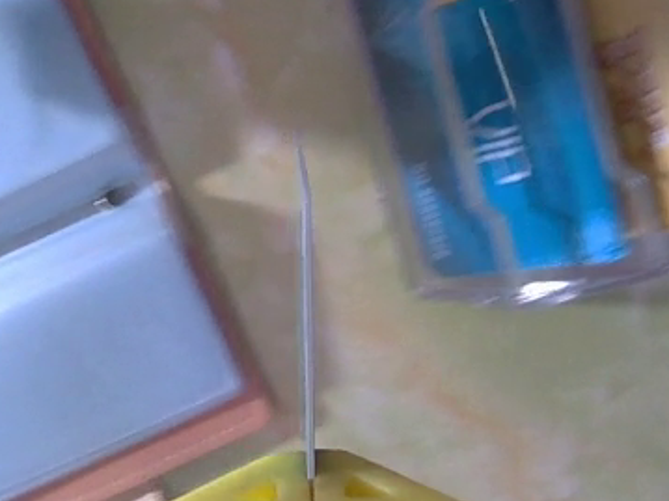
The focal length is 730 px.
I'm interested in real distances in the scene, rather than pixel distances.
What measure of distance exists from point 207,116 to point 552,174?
0.316ft

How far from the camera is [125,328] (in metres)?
0.203

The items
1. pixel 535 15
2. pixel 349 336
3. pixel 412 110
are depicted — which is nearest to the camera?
pixel 535 15

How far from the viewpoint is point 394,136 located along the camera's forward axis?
0.697 feet

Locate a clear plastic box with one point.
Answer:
[628,259]

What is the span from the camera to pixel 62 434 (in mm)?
206

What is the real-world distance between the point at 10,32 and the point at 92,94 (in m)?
0.027

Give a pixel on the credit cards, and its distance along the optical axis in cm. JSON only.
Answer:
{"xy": [498, 129], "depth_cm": 18.5}

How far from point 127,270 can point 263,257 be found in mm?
40

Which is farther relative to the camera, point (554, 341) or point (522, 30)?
point (554, 341)

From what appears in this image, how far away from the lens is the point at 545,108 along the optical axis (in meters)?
0.177

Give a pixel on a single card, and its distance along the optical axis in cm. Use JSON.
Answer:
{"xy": [304, 297], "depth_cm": 21.8}

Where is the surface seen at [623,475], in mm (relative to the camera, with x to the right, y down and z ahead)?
(91, 71, 238)

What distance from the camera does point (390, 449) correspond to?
228 millimetres

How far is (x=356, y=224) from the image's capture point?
8.55 inches

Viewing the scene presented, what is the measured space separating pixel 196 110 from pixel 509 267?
98mm

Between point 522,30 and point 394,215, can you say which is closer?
point 522,30

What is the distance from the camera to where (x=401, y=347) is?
22.4 centimetres

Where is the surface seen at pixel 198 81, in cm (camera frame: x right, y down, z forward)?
(-3.9, -4.9, 20.6)

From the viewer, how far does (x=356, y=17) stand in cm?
20.8
